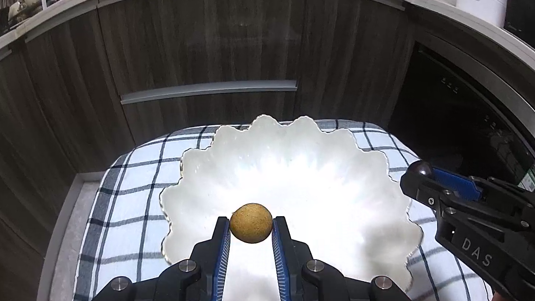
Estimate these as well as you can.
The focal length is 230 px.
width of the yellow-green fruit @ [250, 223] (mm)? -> 20
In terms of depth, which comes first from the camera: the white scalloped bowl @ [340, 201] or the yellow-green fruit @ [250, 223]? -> yellow-green fruit
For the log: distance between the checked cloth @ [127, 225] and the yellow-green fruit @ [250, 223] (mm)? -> 223
